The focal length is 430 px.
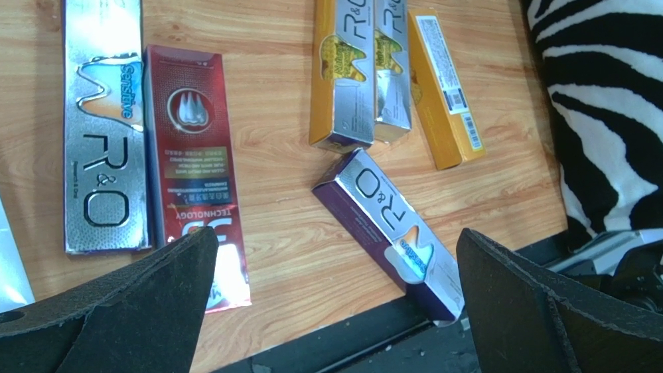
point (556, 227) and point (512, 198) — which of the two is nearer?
point (512, 198)

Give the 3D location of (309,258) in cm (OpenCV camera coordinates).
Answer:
(-1.9, 6.4, 38.7)

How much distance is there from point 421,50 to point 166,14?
0.878 feet

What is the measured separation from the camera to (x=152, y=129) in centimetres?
30.1

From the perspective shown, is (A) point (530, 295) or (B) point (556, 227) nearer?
(A) point (530, 295)

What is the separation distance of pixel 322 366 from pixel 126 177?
233mm

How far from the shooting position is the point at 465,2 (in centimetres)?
62.1

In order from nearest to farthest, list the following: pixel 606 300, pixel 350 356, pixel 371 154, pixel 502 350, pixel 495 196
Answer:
pixel 606 300
pixel 502 350
pixel 350 356
pixel 371 154
pixel 495 196

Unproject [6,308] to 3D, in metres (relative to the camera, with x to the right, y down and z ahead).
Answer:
(-0.165, 0.062, 0.220)

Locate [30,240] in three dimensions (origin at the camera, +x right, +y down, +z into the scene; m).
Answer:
(-0.194, 0.035, 0.279)

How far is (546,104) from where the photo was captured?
68.3 centimetres

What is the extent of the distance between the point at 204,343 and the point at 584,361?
29.7 centimetres

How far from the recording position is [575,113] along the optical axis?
61.7cm

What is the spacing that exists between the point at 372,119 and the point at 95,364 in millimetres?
358

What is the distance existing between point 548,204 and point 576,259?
9.1cm

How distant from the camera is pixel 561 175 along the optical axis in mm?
650

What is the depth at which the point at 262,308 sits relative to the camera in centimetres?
35.2

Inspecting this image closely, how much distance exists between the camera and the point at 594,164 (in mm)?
596

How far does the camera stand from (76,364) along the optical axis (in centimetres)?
6.9

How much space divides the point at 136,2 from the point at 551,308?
13.02 inches

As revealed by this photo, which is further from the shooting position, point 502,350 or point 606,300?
point 502,350

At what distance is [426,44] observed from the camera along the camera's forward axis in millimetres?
481

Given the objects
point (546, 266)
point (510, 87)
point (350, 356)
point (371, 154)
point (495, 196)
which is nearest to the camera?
point (350, 356)
